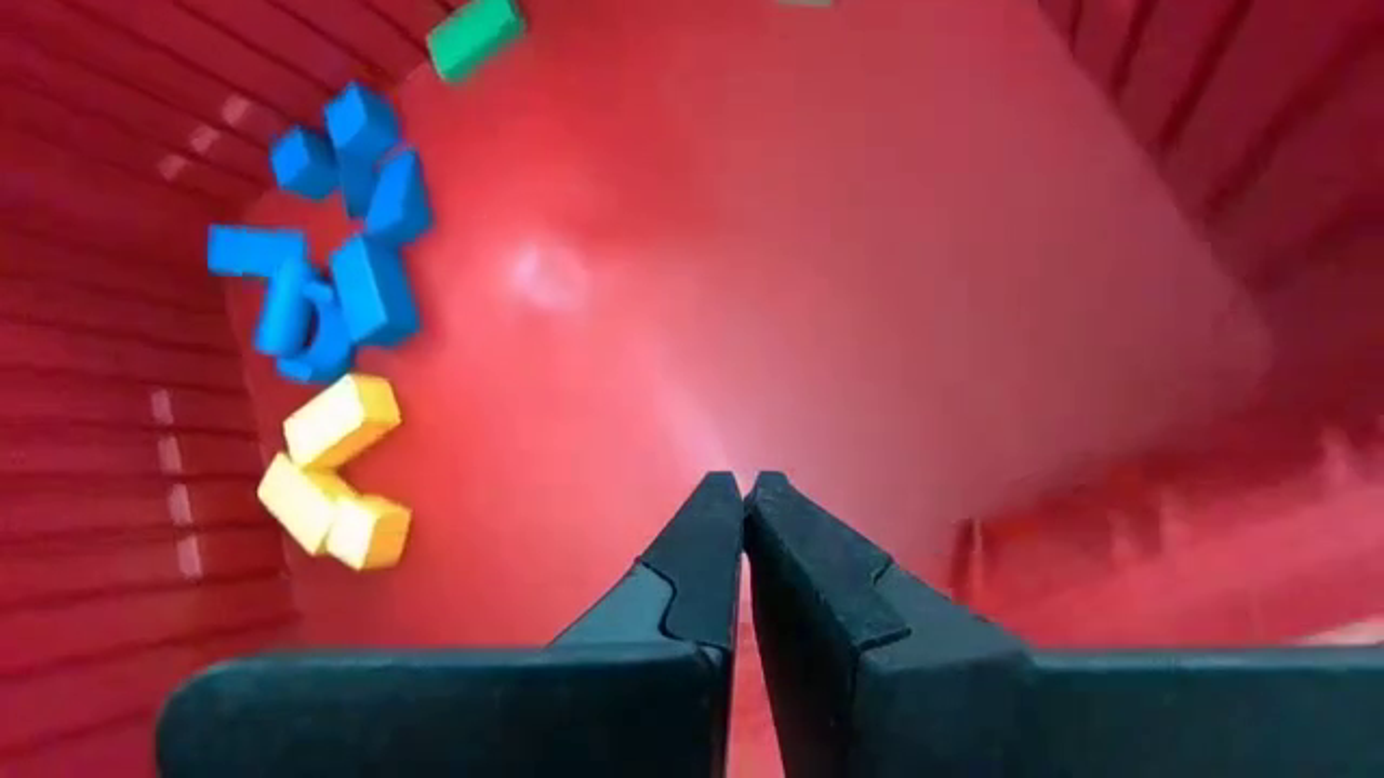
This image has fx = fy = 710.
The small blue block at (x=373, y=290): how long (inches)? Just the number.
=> 1.9
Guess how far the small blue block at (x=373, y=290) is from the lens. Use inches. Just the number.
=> 10.9
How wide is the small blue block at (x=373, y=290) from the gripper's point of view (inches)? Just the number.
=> 1.1
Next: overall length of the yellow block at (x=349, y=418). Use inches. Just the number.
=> 1.9
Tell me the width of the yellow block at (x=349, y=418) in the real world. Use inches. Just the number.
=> 1.1
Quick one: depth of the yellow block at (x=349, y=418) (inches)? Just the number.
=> 10.8
